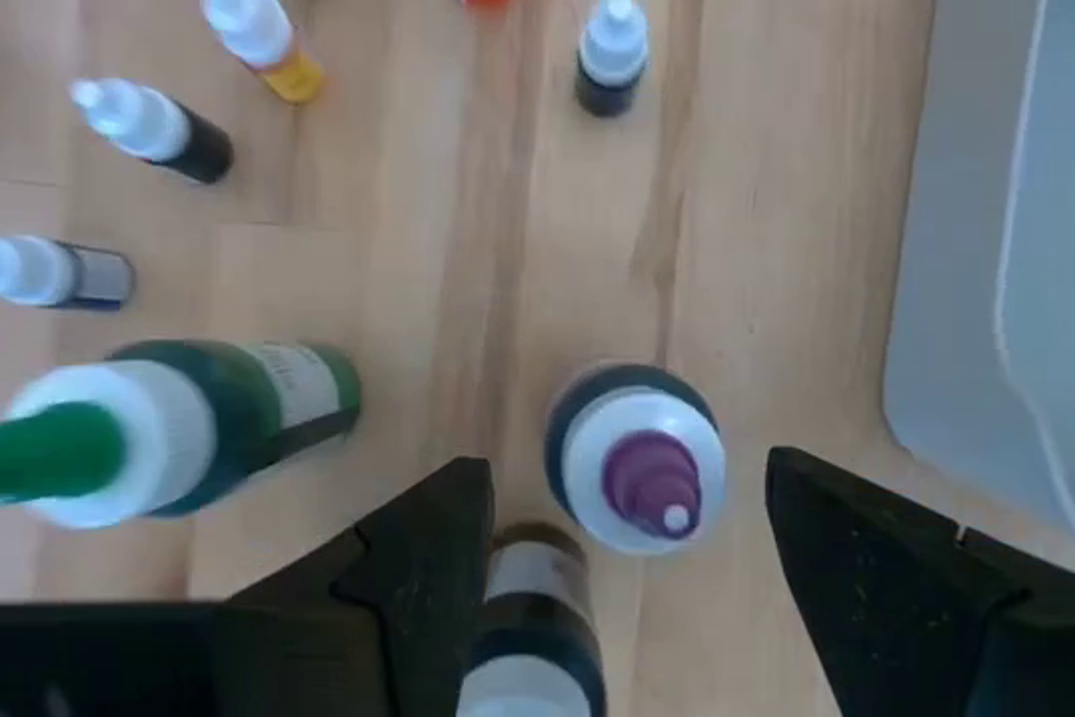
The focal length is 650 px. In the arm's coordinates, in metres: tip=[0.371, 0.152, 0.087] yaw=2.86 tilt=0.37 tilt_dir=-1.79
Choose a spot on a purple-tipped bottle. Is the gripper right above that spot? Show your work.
Purple-tipped bottle: pixel (632, 458)
Going straight down, the gripper lands at: (634, 471)
Offset right in the picture ~ -0.001 m
Offset up in the picture ~ 0.004 m
Picture right, in the arm's axes = (cos(yaw), sin(yaw)) = (cos(2.86), sin(2.86)) = (-0.961, 0.278)
Picture up, in the arm's axes = (-sin(yaw), cos(yaw)) = (-0.278, -0.961)
Move = offset right * picture right + offset up * picture up = -0.001 * (-0.961, 0.278) + 0.004 * (-0.278, -0.961) = (0.000, -0.004) m
Goal = tip + move = (0.371, 0.152) + (0.000, -0.004) = (0.371, 0.148) m
Distance to move = sqrt(0.000**2 + (-0.004)**2) = 0.004 m
Lined up (within 0.02 m)? 0.004 < 0.02, so yes
